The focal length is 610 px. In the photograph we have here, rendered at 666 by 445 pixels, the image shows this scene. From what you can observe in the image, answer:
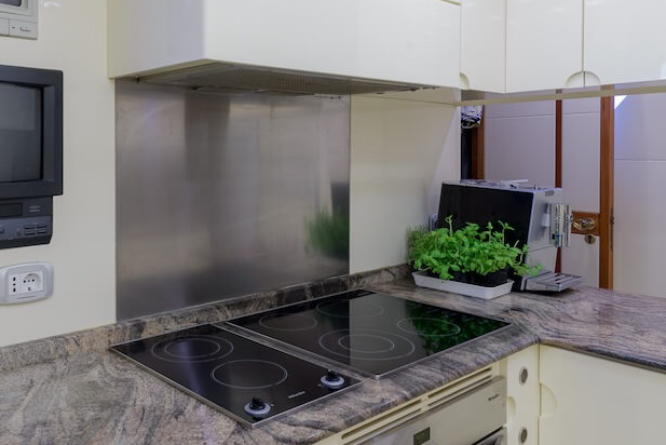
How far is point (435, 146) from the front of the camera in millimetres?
2511

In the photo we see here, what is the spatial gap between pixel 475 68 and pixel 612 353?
35.5 inches

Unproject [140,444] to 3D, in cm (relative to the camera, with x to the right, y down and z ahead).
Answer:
(-32, 36, 95)

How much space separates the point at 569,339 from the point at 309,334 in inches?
25.8

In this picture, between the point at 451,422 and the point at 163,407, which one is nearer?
the point at 163,407

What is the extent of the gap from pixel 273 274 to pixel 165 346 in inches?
20.0

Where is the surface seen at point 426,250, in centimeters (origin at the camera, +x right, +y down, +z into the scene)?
(32, 10, 229)

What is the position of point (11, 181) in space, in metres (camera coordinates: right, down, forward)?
(-0.70, -0.09, 1.22)

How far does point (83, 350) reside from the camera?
4.52 ft

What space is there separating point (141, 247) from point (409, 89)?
93 centimetres

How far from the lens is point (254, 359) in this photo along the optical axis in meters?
1.39

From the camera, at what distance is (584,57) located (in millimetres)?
1964

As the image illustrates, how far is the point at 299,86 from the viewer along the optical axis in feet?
5.63

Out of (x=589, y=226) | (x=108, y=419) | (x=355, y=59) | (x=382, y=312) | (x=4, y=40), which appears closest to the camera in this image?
(x=108, y=419)

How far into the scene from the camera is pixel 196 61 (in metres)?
1.21

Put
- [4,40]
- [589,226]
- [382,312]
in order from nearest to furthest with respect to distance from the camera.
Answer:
[4,40]
[382,312]
[589,226]

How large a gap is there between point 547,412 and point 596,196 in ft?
5.77

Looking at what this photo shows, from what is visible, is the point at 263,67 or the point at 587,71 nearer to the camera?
the point at 263,67

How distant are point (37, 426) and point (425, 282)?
5.01 feet

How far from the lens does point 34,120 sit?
1265mm

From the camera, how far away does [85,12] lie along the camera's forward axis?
1.37m

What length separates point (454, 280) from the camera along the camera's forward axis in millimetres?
2193

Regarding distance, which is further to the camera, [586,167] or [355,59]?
[586,167]
